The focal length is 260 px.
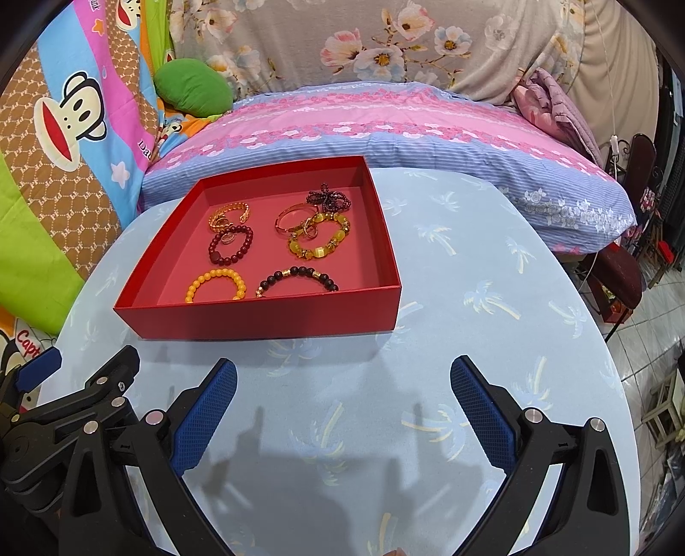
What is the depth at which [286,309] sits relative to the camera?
0.560ft

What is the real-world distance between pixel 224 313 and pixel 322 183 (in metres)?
0.24

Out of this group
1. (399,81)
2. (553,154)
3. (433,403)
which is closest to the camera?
(433,403)

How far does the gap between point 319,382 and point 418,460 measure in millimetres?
87

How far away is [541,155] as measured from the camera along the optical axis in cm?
43.8

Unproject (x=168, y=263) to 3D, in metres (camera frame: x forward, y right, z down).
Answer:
(0.259, -0.202, -0.028)

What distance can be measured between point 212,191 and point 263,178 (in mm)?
81

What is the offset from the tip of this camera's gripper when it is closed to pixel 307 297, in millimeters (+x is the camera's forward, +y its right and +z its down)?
(34, -23, -30)

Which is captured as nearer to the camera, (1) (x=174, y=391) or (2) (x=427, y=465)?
(2) (x=427, y=465)

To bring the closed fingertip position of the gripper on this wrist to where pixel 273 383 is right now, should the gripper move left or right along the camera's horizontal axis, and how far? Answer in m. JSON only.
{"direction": "left", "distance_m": 0.052}

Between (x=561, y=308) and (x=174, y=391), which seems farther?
(x=561, y=308)

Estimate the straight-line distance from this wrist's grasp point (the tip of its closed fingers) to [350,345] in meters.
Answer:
0.07

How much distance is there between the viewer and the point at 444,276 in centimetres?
23.3

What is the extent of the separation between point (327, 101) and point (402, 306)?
0.81m

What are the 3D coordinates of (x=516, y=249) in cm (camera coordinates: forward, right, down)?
(25.5, 19.7, -4.3)

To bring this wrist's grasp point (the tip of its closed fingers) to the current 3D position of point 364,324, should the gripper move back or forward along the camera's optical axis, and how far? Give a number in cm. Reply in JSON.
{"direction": "forward", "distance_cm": 6.0}

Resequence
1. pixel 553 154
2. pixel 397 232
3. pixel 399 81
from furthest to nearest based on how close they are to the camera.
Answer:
1. pixel 399 81
2. pixel 553 154
3. pixel 397 232

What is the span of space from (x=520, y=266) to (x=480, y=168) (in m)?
0.27

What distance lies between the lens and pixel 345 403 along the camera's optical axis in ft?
0.54

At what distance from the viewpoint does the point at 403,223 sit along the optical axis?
28.9 centimetres

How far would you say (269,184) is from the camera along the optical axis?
344 millimetres

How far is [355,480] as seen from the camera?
0.428 feet

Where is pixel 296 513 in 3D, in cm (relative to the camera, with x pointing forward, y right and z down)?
(11.6, -2.9, 13.8)

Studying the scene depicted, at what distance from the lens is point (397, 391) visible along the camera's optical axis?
0.17 metres

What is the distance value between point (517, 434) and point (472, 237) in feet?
0.83

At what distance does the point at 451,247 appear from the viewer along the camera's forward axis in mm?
259

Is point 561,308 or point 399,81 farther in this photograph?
point 399,81
